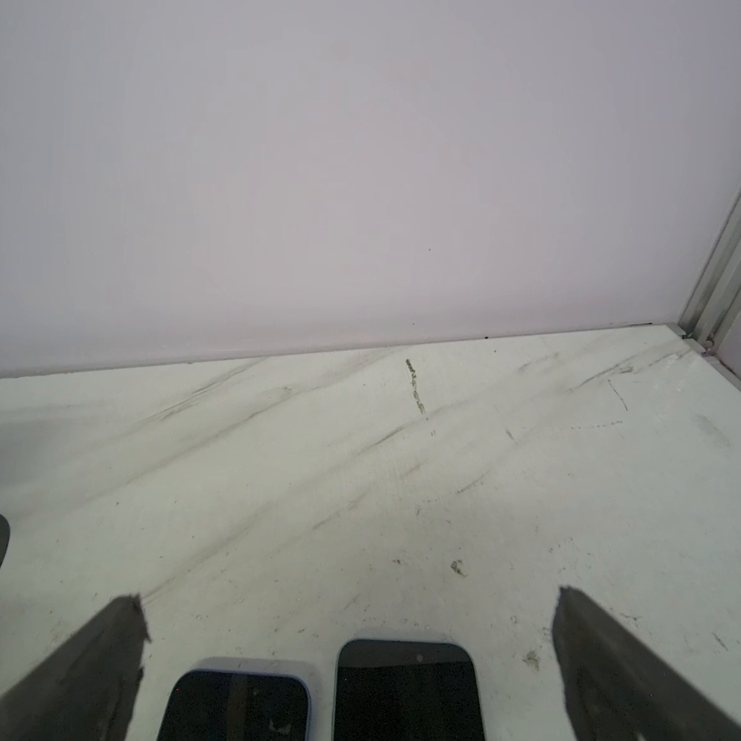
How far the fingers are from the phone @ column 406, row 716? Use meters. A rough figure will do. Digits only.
0.15
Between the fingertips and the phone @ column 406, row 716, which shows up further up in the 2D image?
the fingertips
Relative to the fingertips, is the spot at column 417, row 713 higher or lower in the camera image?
lower
